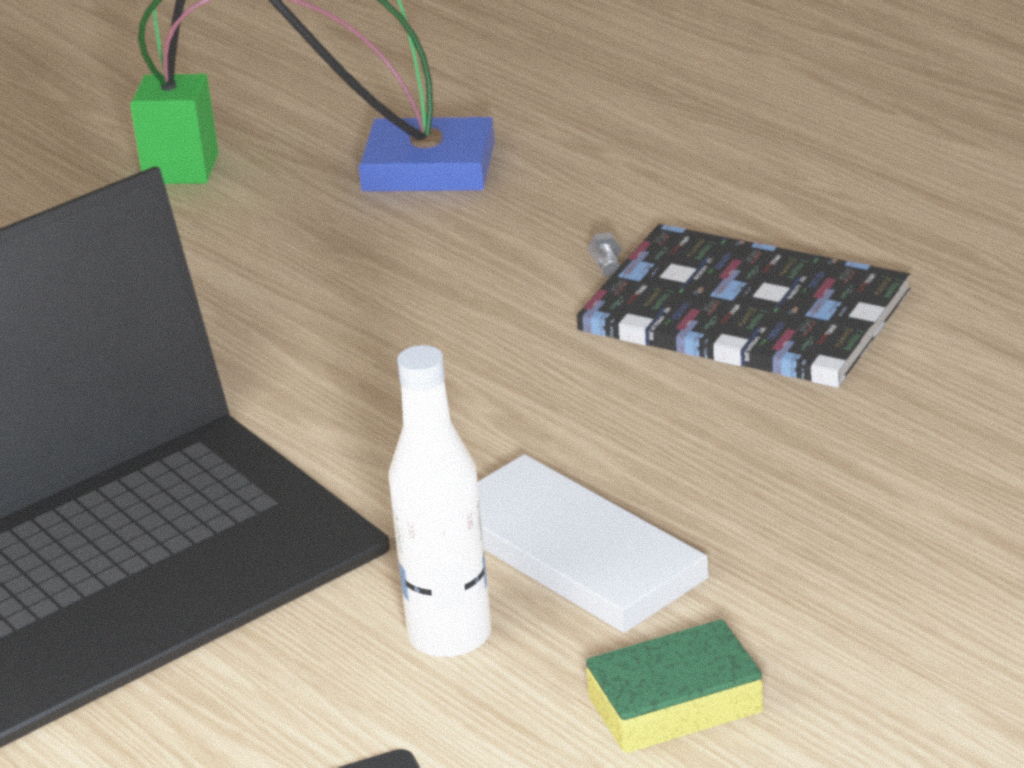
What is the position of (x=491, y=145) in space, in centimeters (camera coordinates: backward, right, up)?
(-255.6, -1.9, 22.0)

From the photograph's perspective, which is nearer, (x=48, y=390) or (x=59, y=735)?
(x=59, y=735)

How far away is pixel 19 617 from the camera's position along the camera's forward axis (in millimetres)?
2004

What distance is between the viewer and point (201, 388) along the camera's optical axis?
2191mm

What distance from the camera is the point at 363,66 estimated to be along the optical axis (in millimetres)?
2731

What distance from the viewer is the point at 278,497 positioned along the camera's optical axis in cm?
210.8

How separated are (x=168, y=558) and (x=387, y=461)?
7.94 inches

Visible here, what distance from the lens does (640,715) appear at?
1.838 m

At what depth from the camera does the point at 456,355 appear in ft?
7.477

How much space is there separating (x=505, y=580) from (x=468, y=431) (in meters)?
0.198

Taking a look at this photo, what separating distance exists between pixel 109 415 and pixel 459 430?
27.3cm

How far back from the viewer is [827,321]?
2.253 meters

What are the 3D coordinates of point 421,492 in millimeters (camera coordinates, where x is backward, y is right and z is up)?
(-1877, -61, -73)

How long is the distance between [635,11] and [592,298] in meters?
0.571

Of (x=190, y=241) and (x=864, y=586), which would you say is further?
(x=190, y=241)

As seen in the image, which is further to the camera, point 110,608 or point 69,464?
point 69,464

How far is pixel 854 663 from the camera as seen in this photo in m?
1.914

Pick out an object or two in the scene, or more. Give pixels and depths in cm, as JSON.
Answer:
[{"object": "book", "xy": [746, 304], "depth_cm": 228.3}, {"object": "bottle", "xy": [437, 517], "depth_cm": 188.7}]
